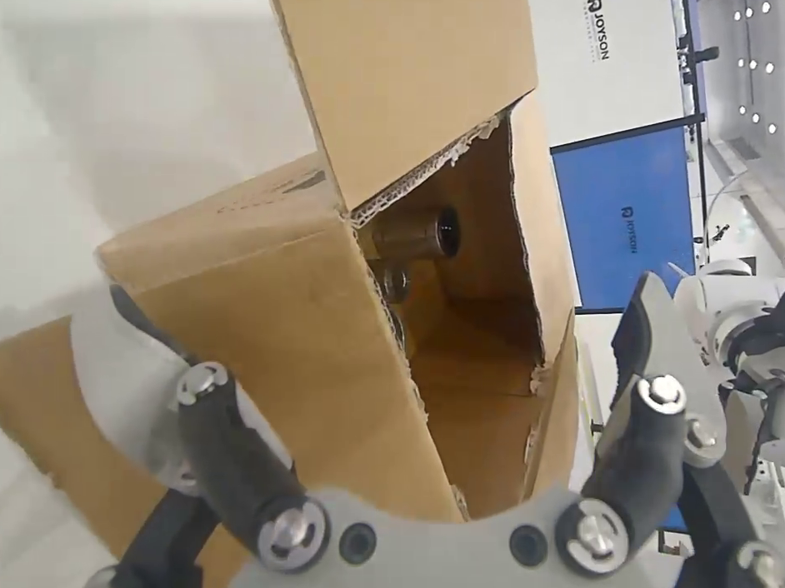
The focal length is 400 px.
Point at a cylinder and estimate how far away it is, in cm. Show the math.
Position in the image: (407, 236)
Edge pixels: (372, 240), (460, 231)
Span in the image = √((460 − 372)² + (240 − 231)²) = 88 px
True span ≈ 8.3 cm
Distance from the camera = focal length × true span / span in the image = 400 × 8.3 / 88 = 37.7 cm
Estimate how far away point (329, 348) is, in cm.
13.0
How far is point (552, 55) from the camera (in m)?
2.687
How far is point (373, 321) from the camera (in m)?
0.124
